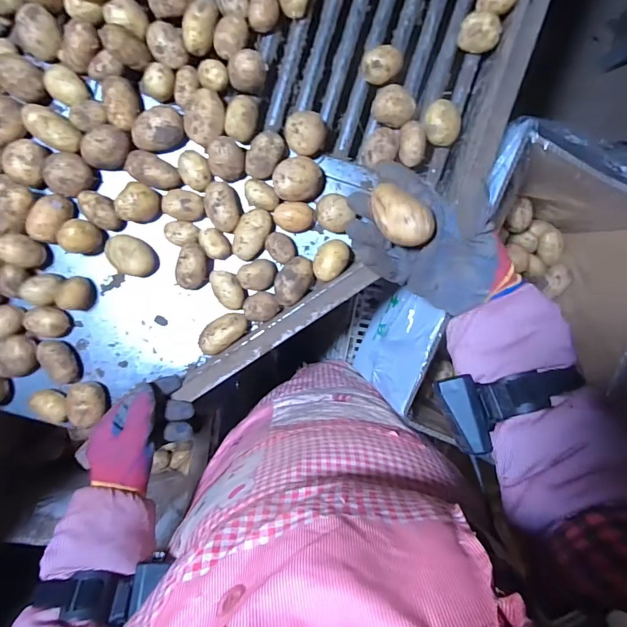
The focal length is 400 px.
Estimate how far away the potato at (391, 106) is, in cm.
49.3
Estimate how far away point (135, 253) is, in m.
0.484
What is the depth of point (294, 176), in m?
0.472
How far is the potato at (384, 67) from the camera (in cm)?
48.6
